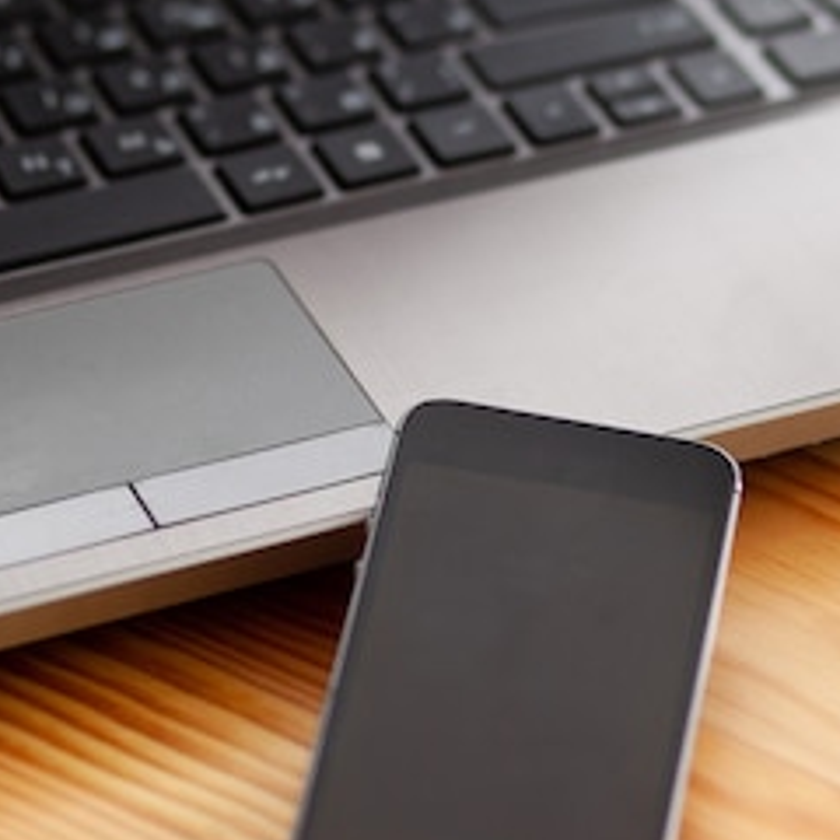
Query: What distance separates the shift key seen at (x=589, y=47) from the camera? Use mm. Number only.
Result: 912
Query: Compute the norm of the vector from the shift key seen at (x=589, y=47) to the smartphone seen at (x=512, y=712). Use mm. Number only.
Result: 198
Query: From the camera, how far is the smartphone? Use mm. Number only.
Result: 760
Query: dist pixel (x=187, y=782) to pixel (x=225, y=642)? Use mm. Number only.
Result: 35
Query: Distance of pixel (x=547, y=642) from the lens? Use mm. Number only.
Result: 772
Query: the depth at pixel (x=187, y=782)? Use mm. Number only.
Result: 782
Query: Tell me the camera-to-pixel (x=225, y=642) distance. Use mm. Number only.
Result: 808
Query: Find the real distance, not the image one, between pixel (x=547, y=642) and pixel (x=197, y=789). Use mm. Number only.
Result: 69
